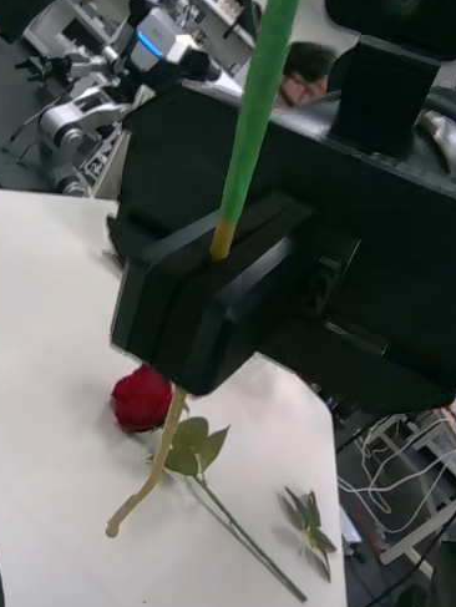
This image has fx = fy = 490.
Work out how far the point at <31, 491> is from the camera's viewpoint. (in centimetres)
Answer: around 36.5 cm
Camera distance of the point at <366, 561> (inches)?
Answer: around 99.7 in
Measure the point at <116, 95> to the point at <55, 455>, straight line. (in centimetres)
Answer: around 224.2 cm
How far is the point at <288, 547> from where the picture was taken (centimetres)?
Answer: around 57.8 cm
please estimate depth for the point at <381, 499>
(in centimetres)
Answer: around 343.3 cm
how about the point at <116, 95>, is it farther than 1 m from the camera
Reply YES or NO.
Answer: YES
